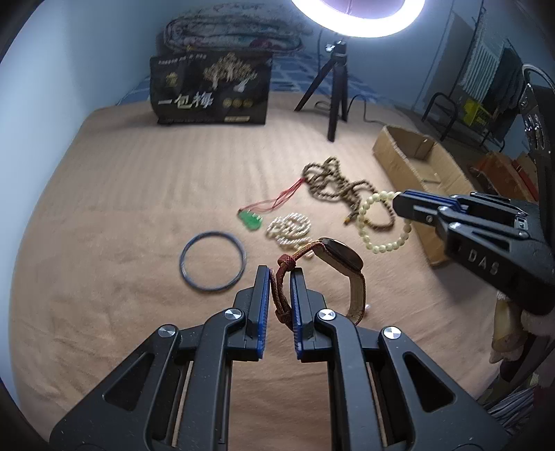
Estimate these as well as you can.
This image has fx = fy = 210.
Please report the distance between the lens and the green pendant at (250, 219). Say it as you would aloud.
twenty-five centimetres
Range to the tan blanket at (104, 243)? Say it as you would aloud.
twenty centimetres
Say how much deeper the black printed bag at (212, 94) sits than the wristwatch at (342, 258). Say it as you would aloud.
twenty-two centimetres
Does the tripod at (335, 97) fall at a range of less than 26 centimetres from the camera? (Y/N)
N
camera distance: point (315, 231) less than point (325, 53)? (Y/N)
Y
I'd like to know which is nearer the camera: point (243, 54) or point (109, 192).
point (109, 192)
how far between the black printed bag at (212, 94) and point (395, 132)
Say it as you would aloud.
thirty-six centimetres
